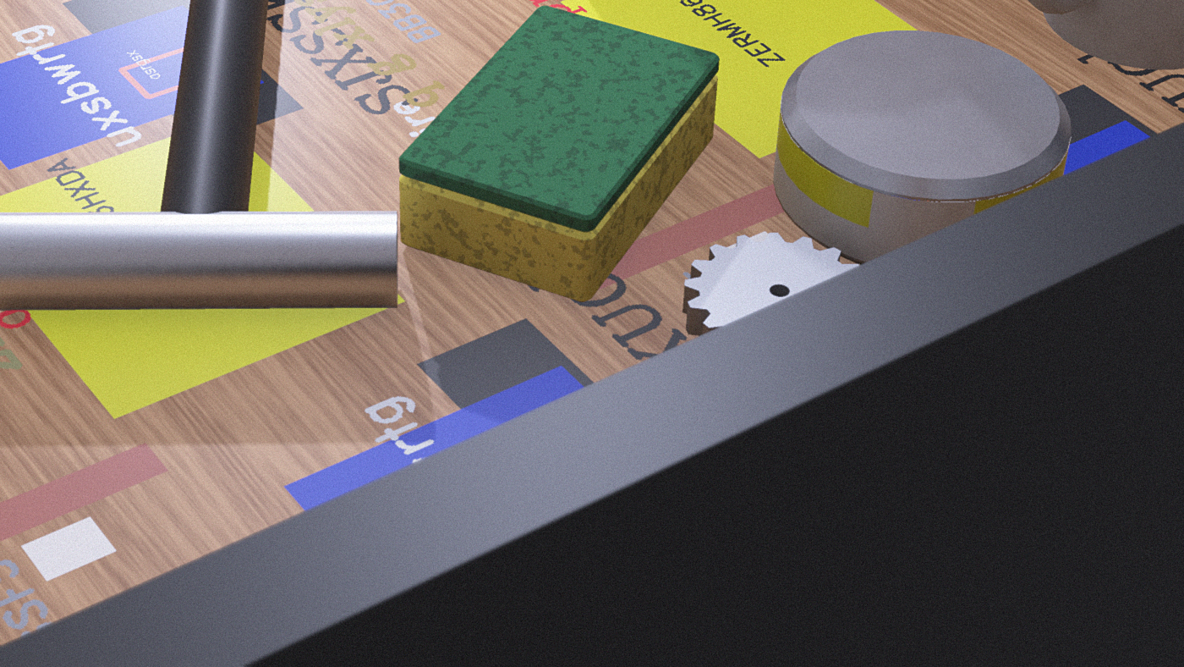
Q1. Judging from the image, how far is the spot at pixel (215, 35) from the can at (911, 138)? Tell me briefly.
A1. They're about 21.4cm apart.

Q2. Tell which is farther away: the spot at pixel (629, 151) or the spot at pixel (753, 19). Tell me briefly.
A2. The spot at pixel (753, 19), it's more distant.

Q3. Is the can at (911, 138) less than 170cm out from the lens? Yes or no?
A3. yes

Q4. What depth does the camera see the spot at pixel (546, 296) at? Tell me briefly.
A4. About 66.8cm from the camera.

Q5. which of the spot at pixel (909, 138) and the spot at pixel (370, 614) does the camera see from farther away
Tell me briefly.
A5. The spot at pixel (909, 138) lies farther out.

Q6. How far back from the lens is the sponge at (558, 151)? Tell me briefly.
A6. Around 66.8cm.

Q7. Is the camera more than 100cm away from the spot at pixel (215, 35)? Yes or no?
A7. no

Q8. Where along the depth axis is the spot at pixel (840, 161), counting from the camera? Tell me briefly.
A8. Approximately 66.6cm.

